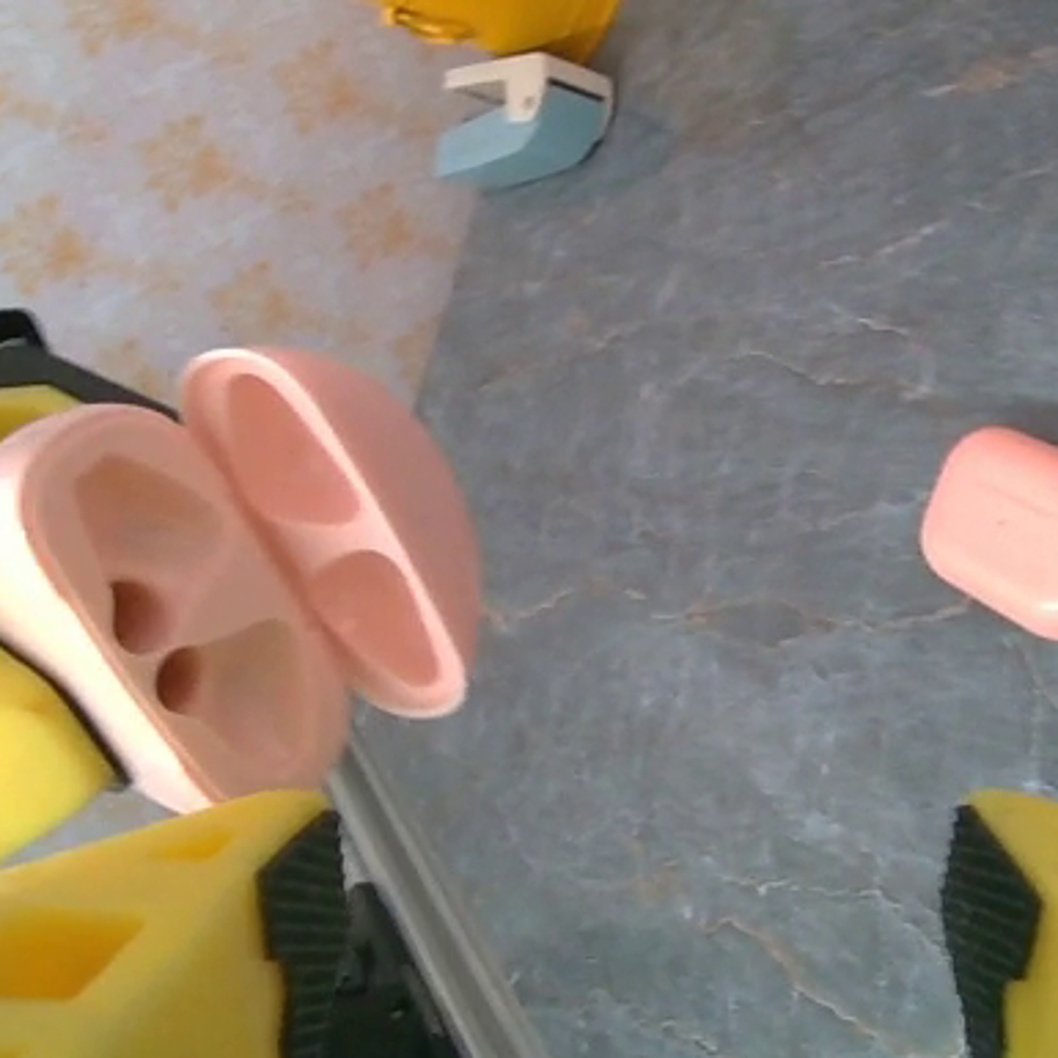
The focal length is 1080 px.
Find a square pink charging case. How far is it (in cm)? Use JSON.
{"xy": [218, 570], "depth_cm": 11.6}
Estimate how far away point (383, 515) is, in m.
0.117
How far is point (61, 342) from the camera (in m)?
0.636
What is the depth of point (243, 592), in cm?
11.8
